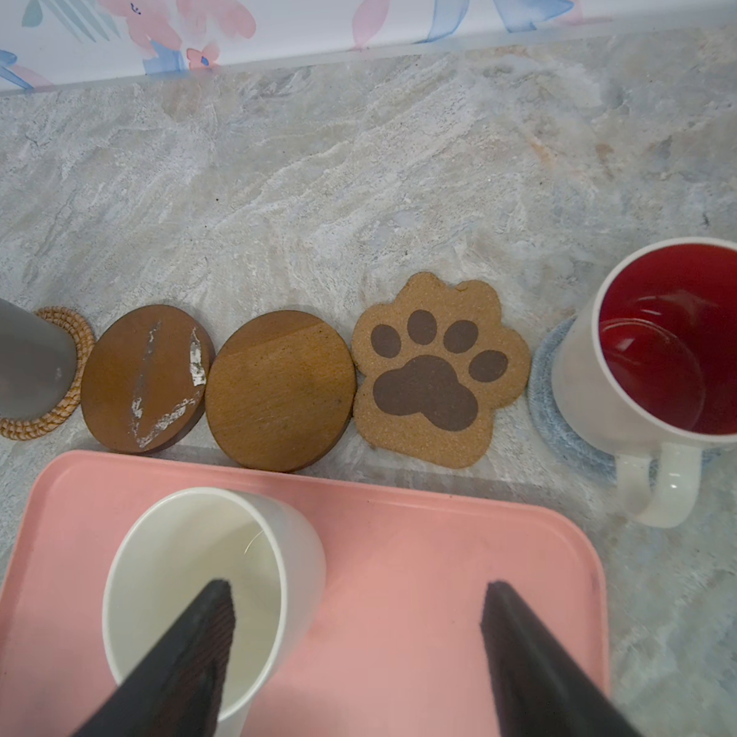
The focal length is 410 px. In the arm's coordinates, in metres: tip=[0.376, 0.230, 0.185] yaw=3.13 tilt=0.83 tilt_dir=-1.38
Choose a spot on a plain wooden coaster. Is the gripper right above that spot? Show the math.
Plain wooden coaster: at (284, 372)
Where the gripper would land: (411, 556)
Offset right in the image ≈ -0.082 m
Offset up in the image ≈ 0.110 m
Image right, in the arm's axes = (cos(yaw), sin(yaw)) = (cos(3.13), sin(3.13)) = (-1.000, 0.012)
Image up, in the arm's axes = (-sin(yaw), cos(yaw)) = (-0.012, -1.000)
Move = offset right · image right + offset up · image up = -0.082 · (-1.000, 0.012) + 0.110 · (-0.012, -1.000) = (0.081, -0.111) m
Goal = tip + move = (0.376, 0.230) + (0.081, -0.111) = (0.457, 0.119) m
Distance to move = √(0.081² + (-0.111)²) = 0.137 m
Lined up (within 0.02 m)? 0.137 ≥ 0.02, so no
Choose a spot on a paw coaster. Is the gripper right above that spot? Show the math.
Paw coaster: at (443, 364)
Where the gripper would land: (411, 556)
Offset right in the image ≈ 0.027 m
Offset up in the image ≈ 0.109 m
Image right, in the arm's axes = (cos(yaw), sin(yaw)) = (cos(3.13), sin(3.13)) = (-1.000, 0.012)
Image up, in the arm's axes = (-sin(yaw), cos(yaw)) = (-0.012, -1.000)
Move = offset right · image right + offset up · image up = 0.027 · (-1.000, 0.012) + 0.109 · (-0.012, -1.000) = (-0.028, -0.109) m
Goal = tip + move = (0.376, 0.230) + (-0.028, -0.109) = (0.348, 0.121) m
Distance to move = √((-0.028)² + (-0.109)²) = 0.113 m
Lined up (within 0.02 m)? 0.113 ≥ 0.02, so no
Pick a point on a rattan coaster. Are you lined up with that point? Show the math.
Rattan coaster: at (13, 428)
Where the gripper would land: (411, 556)
Offset right in the image ≈ -0.314 m
Offset up in the image ≈ 0.086 m
Image right, in the arm's axes = (cos(yaw), sin(yaw)) = (cos(3.13), sin(3.13)) = (-1.000, 0.012)
Image up, in the arm's axes = (-sin(yaw), cos(yaw)) = (-0.012, -1.000)
Move = offset right · image right + offset up · image up = -0.314 · (-1.000, 0.012) + 0.086 · (-0.012, -1.000) = (0.313, -0.090) m
Goal = tip + move = (0.376, 0.230) + (0.313, -0.090) = (0.689, 0.140) m
Distance to move = √(0.313² + (-0.090)²) = 0.326 m
Lined up (within 0.02 m)? 0.326 ≥ 0.02, so no
